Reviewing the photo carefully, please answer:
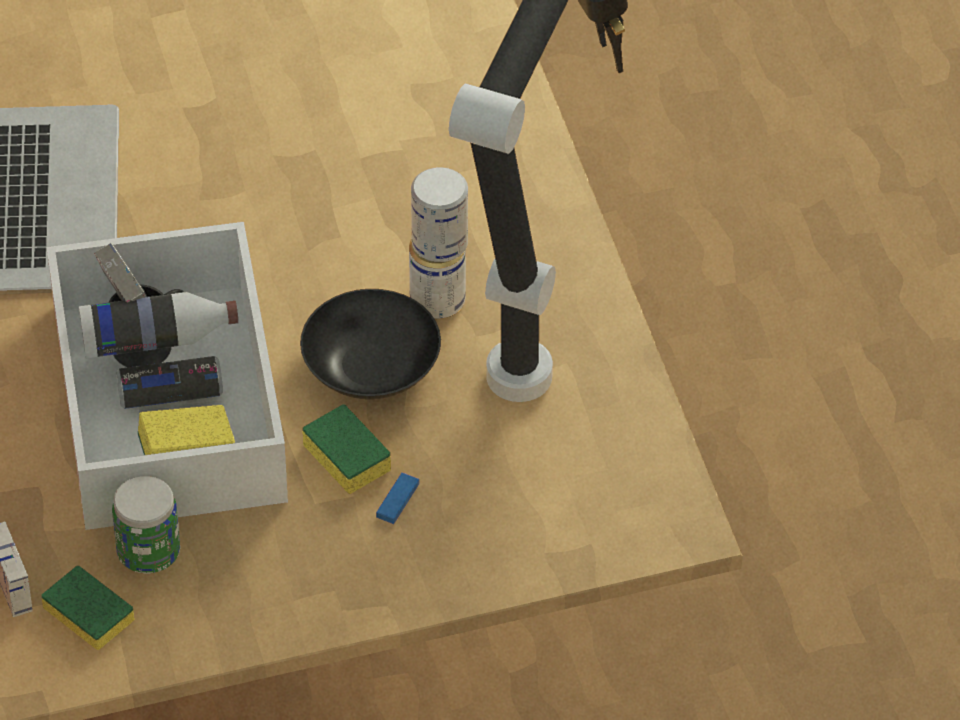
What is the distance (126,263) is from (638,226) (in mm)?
1350

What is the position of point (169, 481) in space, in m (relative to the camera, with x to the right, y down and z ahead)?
(-0.391, 0.153, 5.084)

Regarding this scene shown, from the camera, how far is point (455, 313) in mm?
5357

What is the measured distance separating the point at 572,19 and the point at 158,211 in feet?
4.759

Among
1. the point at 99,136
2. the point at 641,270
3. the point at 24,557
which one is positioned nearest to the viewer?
the point at 24,557

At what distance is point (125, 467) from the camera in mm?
5048

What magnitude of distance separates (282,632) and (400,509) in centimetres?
23.6

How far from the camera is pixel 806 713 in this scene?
5.842 meters

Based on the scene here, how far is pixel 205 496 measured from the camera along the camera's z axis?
512.0 centimetres

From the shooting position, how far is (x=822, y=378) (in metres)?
6.250

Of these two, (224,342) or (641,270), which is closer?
(224,342)

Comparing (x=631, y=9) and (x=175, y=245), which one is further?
(x=631, y=9)

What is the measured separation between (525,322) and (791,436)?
1102mm

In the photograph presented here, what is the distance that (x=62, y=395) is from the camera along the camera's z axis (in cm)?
527.2

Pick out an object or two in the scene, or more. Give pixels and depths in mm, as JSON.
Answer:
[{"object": "block", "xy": [397, 498], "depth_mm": 5146}, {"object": "box", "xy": [119, 274], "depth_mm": 5200}]

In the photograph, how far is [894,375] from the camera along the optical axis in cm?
625.4

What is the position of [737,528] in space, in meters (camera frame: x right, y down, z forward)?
(0.387, 0.253, 6.060)

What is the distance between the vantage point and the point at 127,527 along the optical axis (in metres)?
5.018
